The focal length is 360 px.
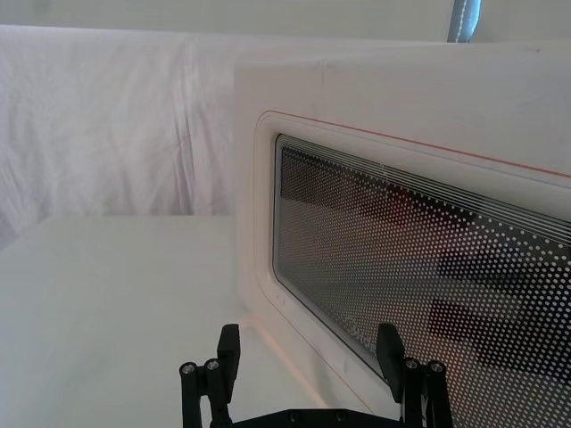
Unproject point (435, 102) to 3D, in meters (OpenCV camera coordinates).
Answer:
(0.062, -0.047, 0.147)

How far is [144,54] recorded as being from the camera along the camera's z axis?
0.597 m

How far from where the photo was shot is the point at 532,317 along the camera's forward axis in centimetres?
14.1

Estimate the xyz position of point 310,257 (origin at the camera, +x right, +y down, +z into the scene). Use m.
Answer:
(0.016, 0.031, 0.262)

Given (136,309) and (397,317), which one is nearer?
(397,317)

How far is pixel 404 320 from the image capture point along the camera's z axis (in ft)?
0.647

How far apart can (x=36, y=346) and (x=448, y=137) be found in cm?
39.3

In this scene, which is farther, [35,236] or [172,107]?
[172,107]

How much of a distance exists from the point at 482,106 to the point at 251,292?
26.4 cm

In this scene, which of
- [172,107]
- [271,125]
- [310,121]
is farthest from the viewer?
[172,107]

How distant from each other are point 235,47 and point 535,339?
608mm

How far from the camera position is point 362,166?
0.651 ft

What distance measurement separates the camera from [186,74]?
24.13 inches

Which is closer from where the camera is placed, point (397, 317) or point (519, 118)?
point (519, 118)

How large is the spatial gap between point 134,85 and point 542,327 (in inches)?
25.91

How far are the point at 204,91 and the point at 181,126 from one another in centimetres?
7.6

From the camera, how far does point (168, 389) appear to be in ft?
0.966

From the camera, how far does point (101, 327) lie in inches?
14.21

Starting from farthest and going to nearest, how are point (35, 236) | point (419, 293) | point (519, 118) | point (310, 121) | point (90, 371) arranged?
point (35, 236) > point (90, 371) > point (310, 121) > point (419, 293) > point (519, 118)

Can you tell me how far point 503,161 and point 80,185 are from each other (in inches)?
28.12

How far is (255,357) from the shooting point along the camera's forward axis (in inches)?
12.72

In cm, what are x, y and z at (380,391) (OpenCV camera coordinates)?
(5.6, 10.7, 21.2)

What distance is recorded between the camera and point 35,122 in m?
0.618
